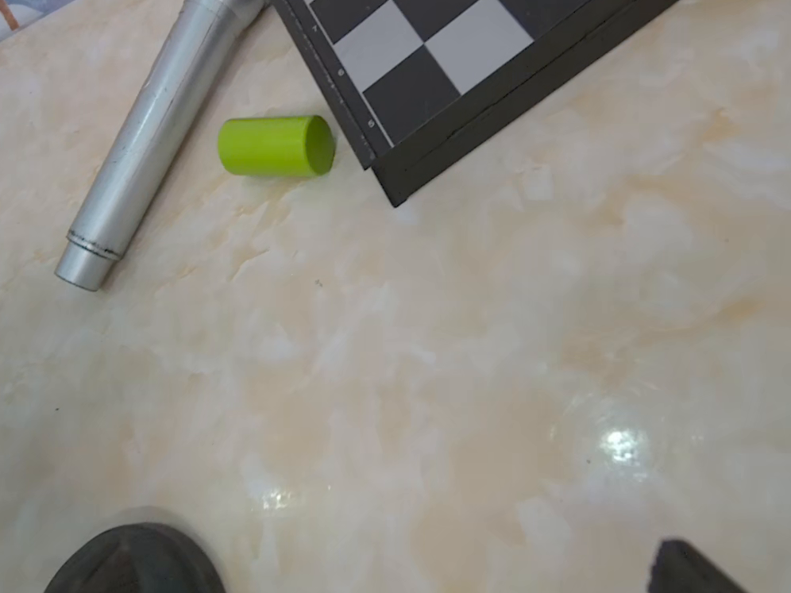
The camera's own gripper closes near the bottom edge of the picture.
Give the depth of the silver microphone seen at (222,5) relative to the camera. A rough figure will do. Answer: Somewhere near 33 cm.
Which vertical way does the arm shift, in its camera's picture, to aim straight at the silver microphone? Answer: Nudge it up.
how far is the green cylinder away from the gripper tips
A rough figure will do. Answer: I'd put it at 23 cm.
